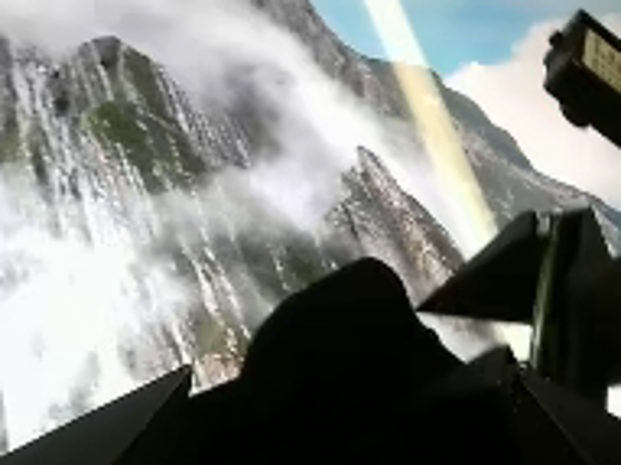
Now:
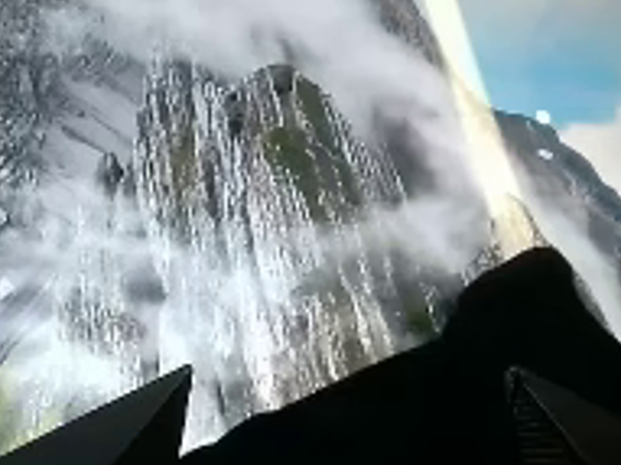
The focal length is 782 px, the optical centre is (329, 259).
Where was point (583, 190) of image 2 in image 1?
[472, 134]
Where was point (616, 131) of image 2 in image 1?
[503, 70]
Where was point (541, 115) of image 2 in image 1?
[423, 59]
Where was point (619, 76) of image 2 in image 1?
[504, 13]
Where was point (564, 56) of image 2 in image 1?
out of view
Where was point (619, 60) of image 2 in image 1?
out of view
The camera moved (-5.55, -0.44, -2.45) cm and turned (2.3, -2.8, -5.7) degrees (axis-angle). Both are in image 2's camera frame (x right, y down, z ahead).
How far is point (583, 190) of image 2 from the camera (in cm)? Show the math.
Same point in image 1: (472, 134)
Lens distortion: small
Without the rotation = (472, 134) rotated by (-2.3, 2.8, 5.7) degrees = (521, 182)
Disparity in x = 521 - 583 = -62 px
Pixels from centre = 521 - 329 = 192 px
Depth = (focal length * move right - pixels from centre * move ahead) / disparity = (782 * (-5.55) - 192 * (-2.45)) / (-62) = (-4340.1 - (-470.4)) / (-62) = -3869.7 / (-62) = 62.4 cm
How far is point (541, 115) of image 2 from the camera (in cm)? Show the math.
Same point in image 1: (423, 59)
Lens distortion: small
Without the rotation = (423, 59) rotated by (-2.3, 2.8, 5.7) degrees = (479, 103)
Disparity in x = 479 - 541 = -62 px
Pixels from centre = 479 - 329 = 150 px
Depth = (focal length * move right - pixels from centre * move ahead) / disparity = (782 * (-5.55) - 150 * (-2.45)) / (-62) = (-4340.1 - (-367.5)) / (-62) = -3972.6 / (-62) = 64.1 cm
